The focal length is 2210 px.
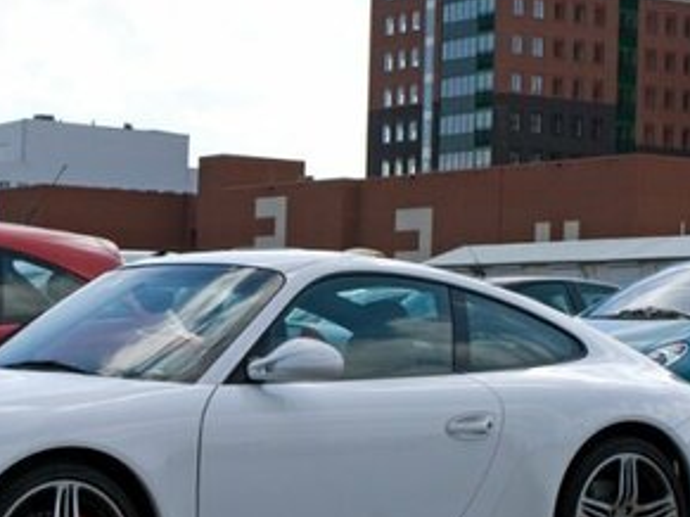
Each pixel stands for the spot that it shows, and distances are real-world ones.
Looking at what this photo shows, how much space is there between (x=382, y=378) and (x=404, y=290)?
15.9 inches

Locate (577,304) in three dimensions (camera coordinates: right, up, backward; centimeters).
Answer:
(232, -46, -2226)

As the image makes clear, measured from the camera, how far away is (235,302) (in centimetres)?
752

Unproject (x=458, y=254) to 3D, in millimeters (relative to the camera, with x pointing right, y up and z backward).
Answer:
(3883, 122, -75726)

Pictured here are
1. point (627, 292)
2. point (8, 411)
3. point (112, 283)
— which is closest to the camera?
point (8, 411)

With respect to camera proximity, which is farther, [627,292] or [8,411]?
[627,292]

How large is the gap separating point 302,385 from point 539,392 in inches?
40.0

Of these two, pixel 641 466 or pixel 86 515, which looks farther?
pixel 641 466

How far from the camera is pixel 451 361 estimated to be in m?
7.88

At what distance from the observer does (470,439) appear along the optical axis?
7707mm

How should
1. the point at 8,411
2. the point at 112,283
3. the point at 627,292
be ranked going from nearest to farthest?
the point at 8,411 → the point at 112,283 → the point at 627,292

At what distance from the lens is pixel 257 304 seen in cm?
749

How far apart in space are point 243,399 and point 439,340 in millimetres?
998

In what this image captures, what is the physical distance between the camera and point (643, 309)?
1808 cm

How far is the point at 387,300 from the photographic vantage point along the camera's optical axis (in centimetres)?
780

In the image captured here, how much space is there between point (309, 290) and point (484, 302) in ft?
2.68

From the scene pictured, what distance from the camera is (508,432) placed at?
7800 millimetres

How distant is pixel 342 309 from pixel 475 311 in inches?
23.8

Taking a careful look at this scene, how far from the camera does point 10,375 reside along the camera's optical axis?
718cm

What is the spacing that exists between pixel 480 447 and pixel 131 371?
4.28ft

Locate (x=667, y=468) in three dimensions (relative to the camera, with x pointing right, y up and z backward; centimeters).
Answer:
(119, -78, -824)

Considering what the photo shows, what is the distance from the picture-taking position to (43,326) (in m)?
7.77

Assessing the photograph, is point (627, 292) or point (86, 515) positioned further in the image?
point (627, 292)
